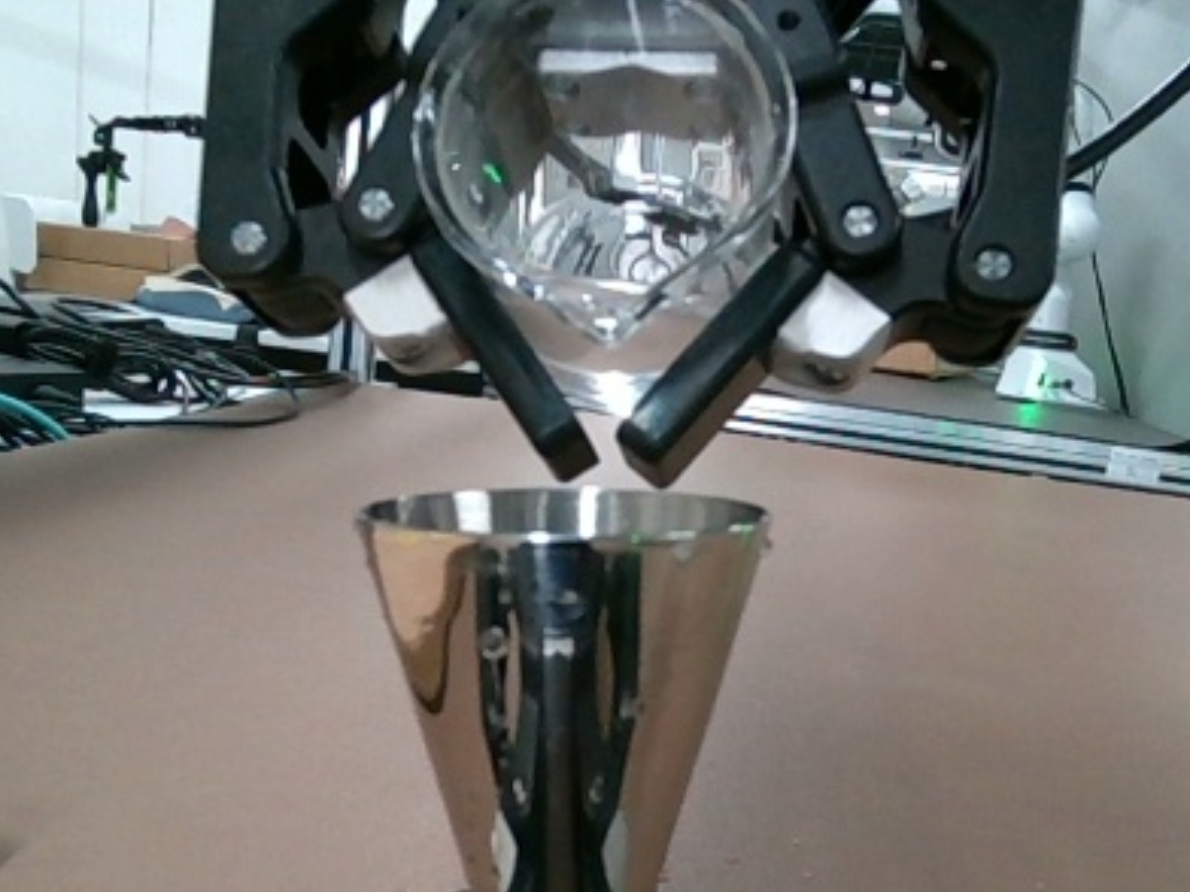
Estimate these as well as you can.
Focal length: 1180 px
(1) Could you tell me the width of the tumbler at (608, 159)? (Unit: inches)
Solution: ~2.2 in.
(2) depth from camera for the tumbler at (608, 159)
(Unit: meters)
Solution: ~0.190 m.
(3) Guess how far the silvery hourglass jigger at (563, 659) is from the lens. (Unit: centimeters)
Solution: ~11.1 cm.
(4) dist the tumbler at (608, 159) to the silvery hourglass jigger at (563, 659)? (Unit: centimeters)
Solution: ~10.7 cm.
